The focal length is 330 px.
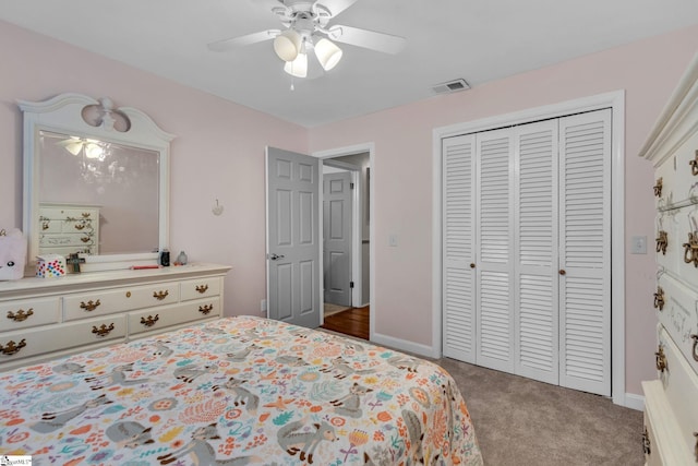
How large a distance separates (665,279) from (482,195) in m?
1.81

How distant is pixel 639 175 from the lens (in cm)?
217

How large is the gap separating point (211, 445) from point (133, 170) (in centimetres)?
241

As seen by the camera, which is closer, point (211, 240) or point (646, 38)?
point (646, 38)

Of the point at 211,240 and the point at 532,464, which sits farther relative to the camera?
the point at 211,240

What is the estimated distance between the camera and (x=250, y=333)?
169 centimetres

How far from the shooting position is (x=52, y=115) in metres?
2.14

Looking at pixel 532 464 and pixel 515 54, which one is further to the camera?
pixel 515 54

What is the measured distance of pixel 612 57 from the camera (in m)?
2.26

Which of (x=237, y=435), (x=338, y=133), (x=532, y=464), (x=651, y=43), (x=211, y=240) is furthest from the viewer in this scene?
(x=338, y=133)

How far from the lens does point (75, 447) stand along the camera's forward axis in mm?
802

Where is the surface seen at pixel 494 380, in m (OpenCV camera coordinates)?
(1.16, 1.17, 2.64)

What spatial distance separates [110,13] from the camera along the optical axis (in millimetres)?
1922

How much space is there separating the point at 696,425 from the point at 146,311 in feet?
8.70

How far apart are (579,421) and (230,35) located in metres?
3.30

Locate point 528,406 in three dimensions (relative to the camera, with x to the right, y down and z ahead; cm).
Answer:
(122, 118, 226)

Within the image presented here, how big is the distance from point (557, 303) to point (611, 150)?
1.15m

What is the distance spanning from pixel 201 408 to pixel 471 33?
241 cm

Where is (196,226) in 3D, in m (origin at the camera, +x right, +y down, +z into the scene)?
(-1.36, -0.06, 2.97)

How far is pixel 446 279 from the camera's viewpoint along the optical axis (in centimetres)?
309

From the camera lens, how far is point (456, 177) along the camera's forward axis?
9.88 feet

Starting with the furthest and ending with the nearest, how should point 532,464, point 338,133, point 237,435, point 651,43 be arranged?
point 338,133
point 651,43
point 532,464
point 237,435

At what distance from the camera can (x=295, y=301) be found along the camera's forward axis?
3709mm
